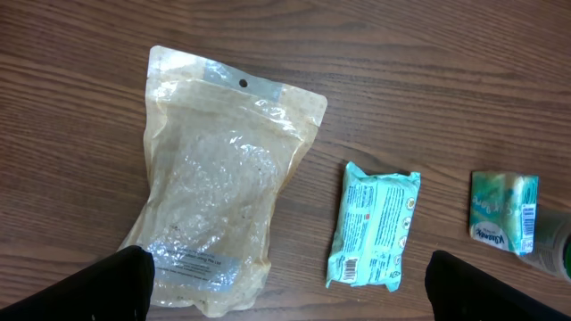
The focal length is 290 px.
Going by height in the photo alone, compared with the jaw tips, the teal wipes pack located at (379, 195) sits higher.
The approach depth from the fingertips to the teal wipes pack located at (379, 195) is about 162 mm.
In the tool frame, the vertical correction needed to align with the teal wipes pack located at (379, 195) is 78 mm down.
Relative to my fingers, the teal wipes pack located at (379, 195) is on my right.
